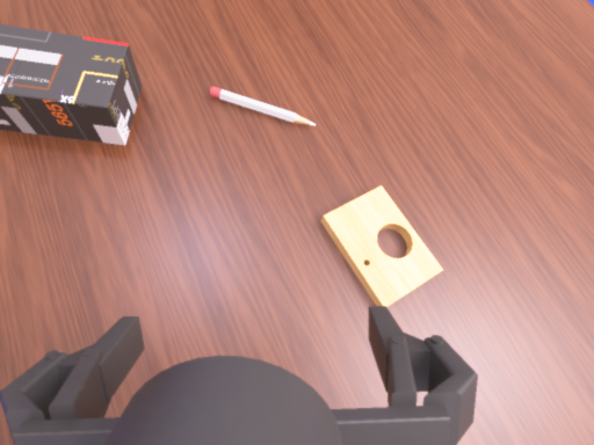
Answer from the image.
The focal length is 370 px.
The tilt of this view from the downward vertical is 24°.
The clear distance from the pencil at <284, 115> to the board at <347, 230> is 8.1 centimeters.
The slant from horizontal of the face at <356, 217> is 0°.
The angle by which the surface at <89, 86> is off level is 0°.
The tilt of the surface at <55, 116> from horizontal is 90°.
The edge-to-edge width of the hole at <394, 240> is 3.0 centimeters.
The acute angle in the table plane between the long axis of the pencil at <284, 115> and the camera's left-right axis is 16°.
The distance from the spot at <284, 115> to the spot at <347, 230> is 12.1 centimeters.
